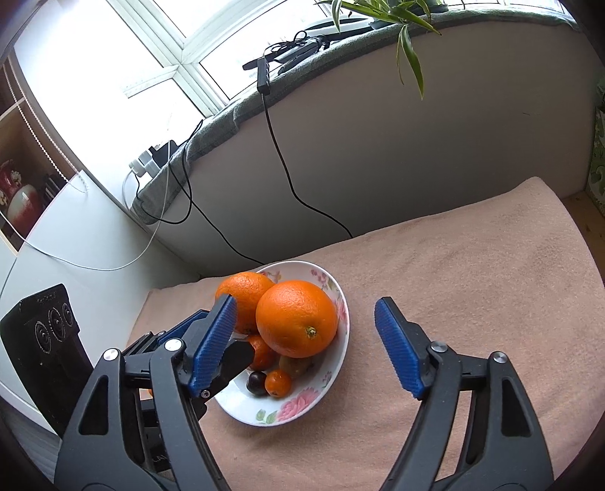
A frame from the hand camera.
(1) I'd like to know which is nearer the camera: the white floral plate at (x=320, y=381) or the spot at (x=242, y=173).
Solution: Going with the white floral plate at (x=320, y=381).
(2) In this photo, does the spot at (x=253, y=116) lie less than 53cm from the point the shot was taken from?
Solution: yes
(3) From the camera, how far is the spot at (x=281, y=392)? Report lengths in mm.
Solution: Somewhere near 173mm.
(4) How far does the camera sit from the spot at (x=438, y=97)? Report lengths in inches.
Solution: Somewhere near 9.6in.
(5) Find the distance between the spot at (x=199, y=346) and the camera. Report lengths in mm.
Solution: Around 73mm.
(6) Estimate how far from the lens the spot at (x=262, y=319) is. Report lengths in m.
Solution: About 0.168m.
